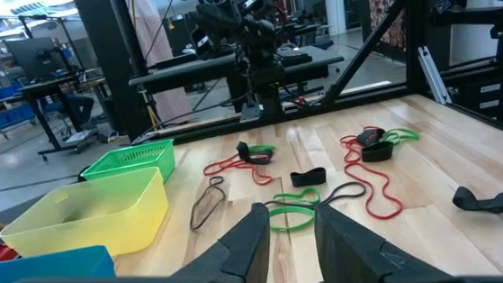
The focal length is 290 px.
How does the arm need to move the fingertips, in the gripper frame, to reach the blue bin seen at (86, 261), in mm?
left: 197, down: 141, forward: 150
